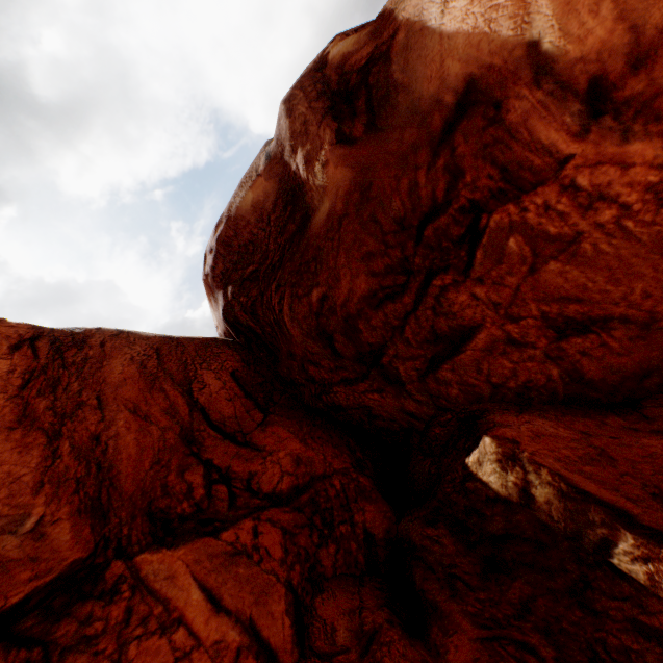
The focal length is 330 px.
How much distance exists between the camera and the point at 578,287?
19.2 feet

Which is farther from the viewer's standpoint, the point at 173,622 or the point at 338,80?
the point at 338,80

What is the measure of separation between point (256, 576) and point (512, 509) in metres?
4.53

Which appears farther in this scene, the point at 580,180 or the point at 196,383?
the point at 196,383

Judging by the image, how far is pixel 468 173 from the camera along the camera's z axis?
6293 millimetres

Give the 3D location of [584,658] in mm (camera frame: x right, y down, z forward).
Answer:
(3045, 3931, 4010)

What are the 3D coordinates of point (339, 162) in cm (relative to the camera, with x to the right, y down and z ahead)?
(21, -412, 813)

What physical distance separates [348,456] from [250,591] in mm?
4592

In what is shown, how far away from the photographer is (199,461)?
787 cm

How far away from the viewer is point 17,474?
6490 mm

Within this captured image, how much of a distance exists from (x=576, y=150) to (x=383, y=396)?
22.2 ft

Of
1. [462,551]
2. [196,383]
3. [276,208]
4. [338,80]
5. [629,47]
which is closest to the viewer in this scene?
[629,47]

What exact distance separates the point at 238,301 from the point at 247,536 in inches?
301

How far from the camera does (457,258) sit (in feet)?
21.9

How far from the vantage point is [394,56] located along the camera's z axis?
24.5ft

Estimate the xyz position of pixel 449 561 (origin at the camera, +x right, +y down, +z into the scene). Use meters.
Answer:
(2.14, 4.17, 6.04)

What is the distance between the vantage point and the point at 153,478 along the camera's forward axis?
718cm

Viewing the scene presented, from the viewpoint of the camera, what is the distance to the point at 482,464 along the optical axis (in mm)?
6007

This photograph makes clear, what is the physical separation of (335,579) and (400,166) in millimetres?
8685

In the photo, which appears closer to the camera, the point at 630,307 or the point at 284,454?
the point at 630,307

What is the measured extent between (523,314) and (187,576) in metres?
7.58

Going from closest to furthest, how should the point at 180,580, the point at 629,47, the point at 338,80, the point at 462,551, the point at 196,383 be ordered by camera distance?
1. the point at 629,47
2. the point at 180,580
3. the point at 462,551
4. the point at 338,80
5. the point at 196,383

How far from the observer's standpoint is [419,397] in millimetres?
8796
